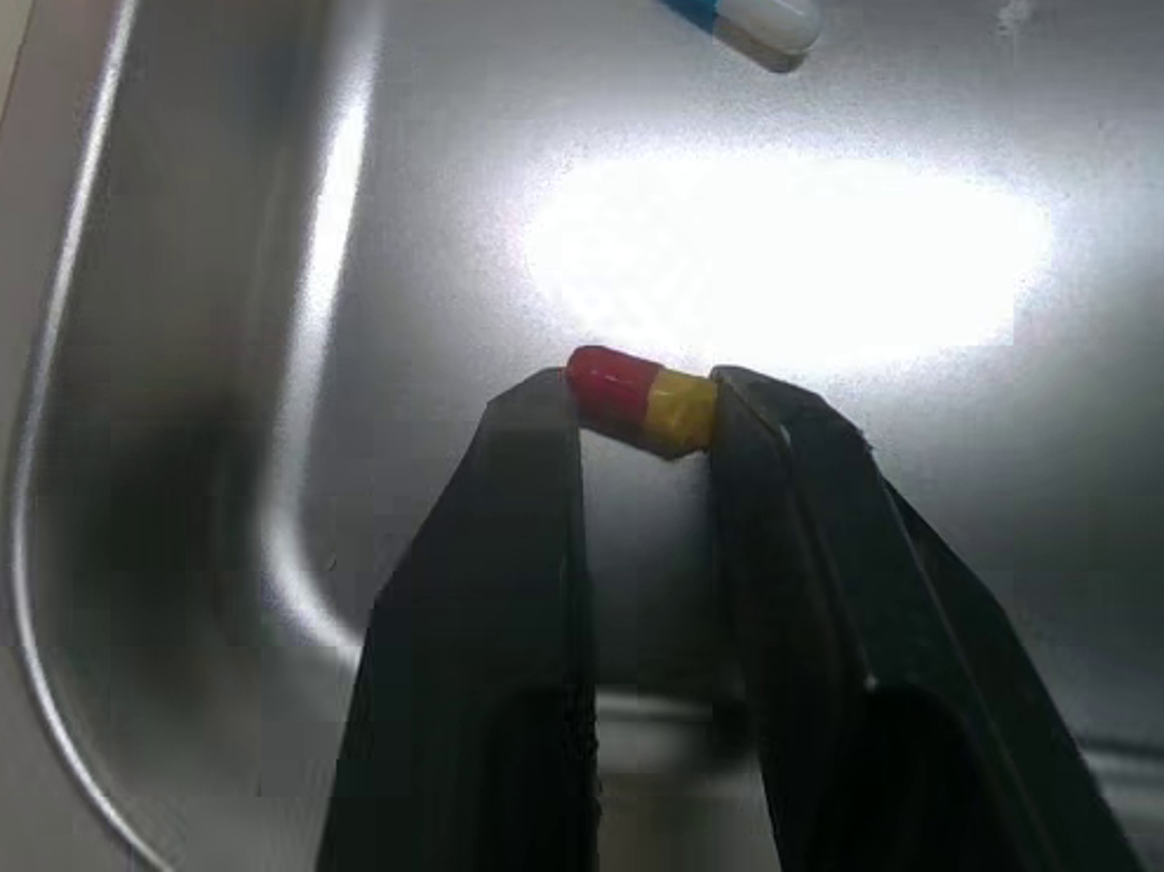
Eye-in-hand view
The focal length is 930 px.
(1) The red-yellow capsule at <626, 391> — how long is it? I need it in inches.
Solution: 0.6
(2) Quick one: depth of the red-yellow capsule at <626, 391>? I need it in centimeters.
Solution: 9.5
